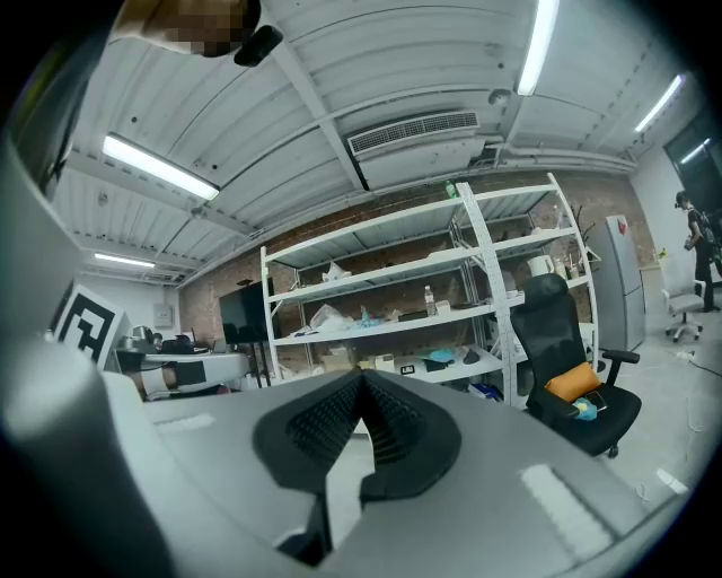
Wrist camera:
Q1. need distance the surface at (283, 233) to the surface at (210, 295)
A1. 233 centimeters.

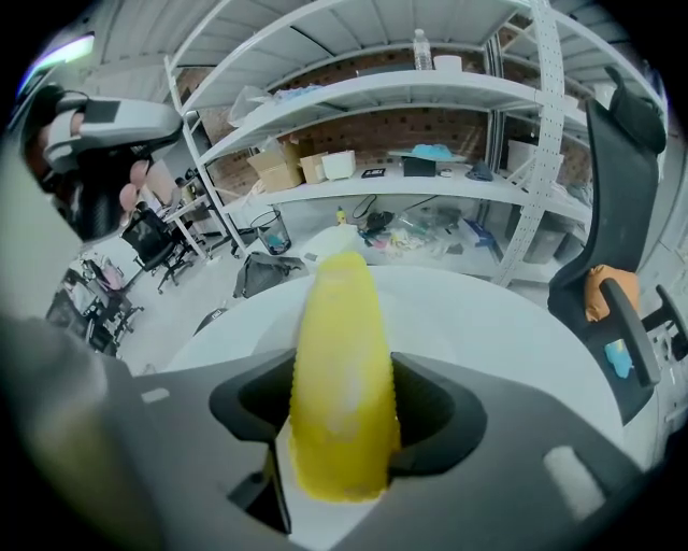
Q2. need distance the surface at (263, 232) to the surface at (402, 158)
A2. 94 centimeters.

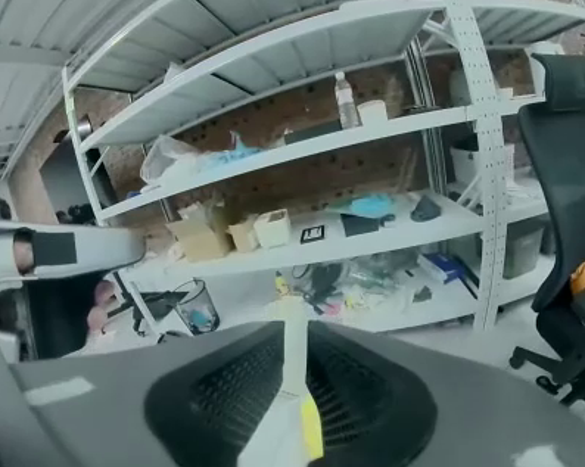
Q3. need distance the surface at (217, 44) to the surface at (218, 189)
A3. 98 centimeters.

